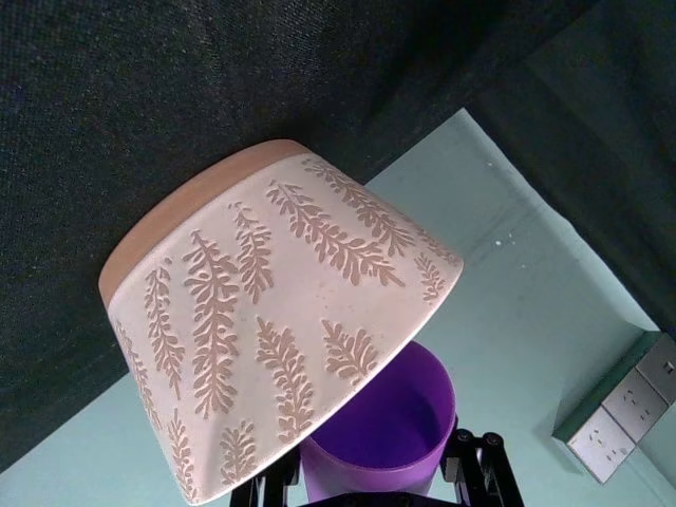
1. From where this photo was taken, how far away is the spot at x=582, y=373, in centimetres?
71.7 centimetres
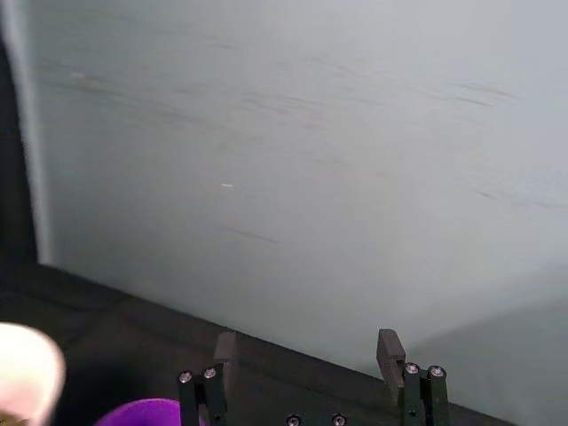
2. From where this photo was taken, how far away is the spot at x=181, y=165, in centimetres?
68.1 centimetres
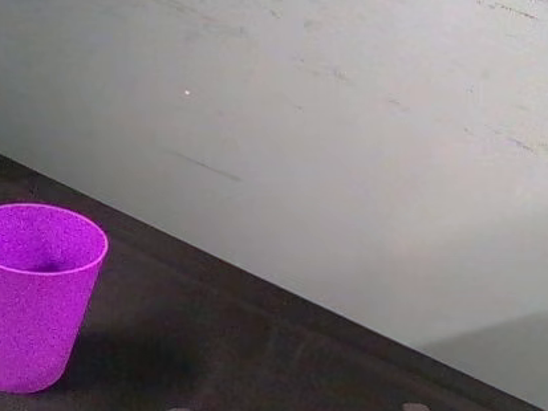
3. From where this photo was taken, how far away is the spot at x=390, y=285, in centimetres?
76.1 centimetres
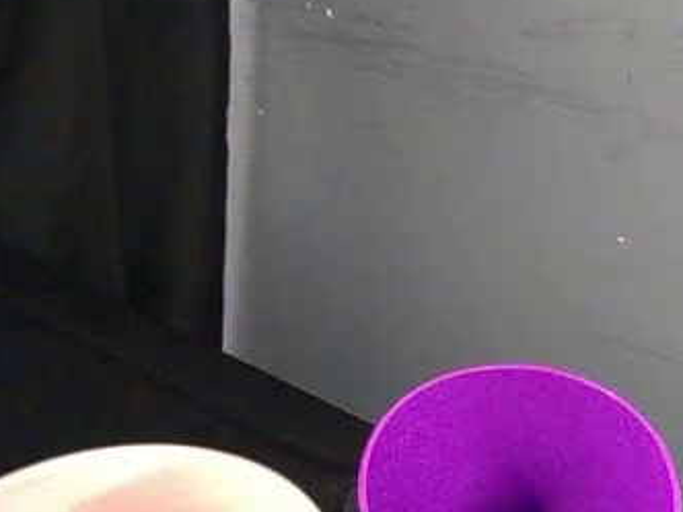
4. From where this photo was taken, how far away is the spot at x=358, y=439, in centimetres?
45.1 centimetres
